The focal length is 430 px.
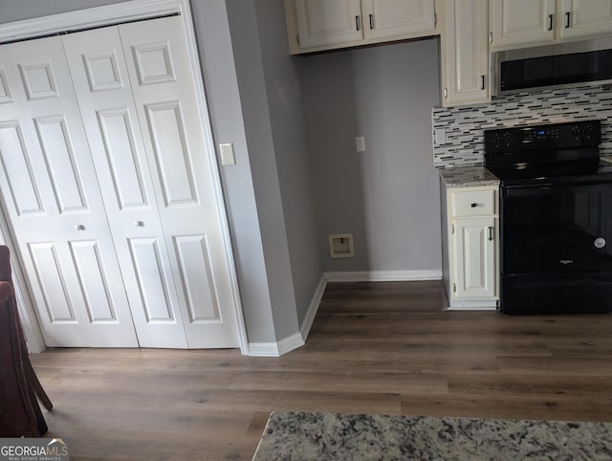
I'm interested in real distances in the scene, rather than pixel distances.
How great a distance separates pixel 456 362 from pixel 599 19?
2.16 m

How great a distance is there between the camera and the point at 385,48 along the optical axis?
3.08m

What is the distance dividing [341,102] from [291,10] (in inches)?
29.0

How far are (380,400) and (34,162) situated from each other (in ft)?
8.08

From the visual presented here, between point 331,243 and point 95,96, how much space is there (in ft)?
6.53

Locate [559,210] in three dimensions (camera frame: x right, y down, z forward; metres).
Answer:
(1.52, -0.12, 2.57)

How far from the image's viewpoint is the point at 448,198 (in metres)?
2.72

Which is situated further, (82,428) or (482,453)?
(82,428)

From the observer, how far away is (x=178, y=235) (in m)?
2.62

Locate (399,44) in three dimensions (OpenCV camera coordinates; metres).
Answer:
(0.66, -1.31, 3.05)

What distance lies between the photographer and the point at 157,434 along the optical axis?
6.85 ft

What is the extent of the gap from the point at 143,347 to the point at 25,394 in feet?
3.31

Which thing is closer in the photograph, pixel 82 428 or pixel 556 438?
pixel 556 438

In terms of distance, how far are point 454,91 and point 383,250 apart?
131cm

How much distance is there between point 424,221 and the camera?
11.1ft

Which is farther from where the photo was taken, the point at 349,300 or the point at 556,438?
the point at 349,300

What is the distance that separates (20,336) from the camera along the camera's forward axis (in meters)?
2.20

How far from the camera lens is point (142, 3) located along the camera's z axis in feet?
7.39

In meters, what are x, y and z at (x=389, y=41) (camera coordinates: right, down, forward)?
(0.54, -1.22, 2.79)

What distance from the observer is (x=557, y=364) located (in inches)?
88.2

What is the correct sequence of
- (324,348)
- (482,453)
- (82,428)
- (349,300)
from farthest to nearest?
(349,300), (324,348), (82,428), (482,453)

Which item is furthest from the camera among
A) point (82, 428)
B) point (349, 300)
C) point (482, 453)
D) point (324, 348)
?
point (349, 300)

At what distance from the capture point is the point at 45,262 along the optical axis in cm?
286
